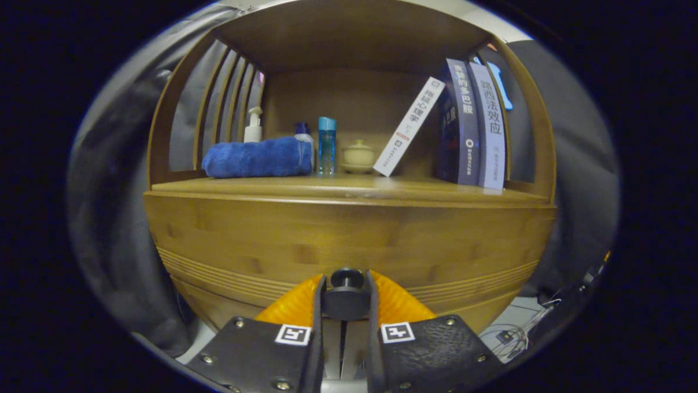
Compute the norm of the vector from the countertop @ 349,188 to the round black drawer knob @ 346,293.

8.7cm

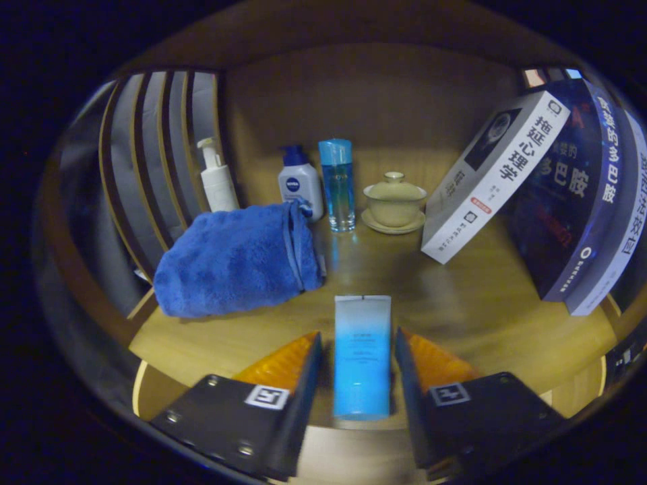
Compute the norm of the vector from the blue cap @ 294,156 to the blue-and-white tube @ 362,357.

28.2cm

